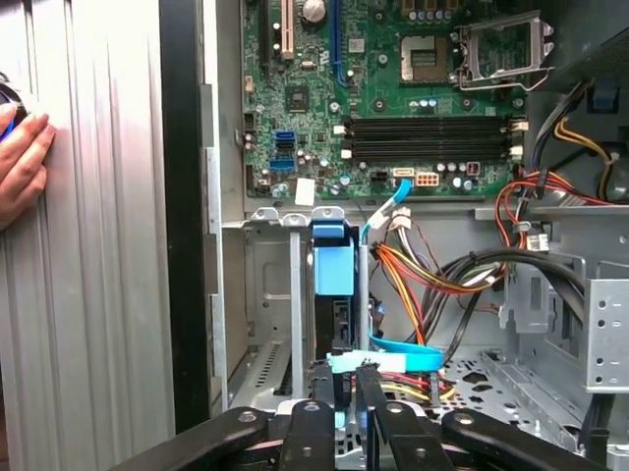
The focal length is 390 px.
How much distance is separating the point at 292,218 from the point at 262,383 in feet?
0.431

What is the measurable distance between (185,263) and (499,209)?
0.873 ft

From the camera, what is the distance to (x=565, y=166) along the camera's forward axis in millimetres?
347

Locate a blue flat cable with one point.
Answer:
(403, 354)

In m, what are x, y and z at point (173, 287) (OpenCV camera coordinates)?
(-0.073, 0.024, 0.202)

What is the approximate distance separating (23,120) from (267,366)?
316mm

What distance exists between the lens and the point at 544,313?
0.306 m

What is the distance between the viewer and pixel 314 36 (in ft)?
1.128

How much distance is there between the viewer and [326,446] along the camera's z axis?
0.090 meters

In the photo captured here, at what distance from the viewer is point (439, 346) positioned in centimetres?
36.7

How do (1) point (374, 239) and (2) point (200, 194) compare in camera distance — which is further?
(1) point (374, 239)

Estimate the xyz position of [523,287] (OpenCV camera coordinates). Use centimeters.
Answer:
(16.6, 3.8, 30.6)

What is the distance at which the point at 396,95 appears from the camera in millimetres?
343

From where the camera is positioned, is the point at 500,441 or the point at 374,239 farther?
the point at 374,239

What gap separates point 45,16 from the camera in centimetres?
37.2

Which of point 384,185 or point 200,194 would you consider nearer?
point 200,194

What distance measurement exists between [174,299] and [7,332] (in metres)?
0.315

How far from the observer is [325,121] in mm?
348

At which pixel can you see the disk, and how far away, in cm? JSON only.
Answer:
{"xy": [332, 270], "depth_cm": 21.4}
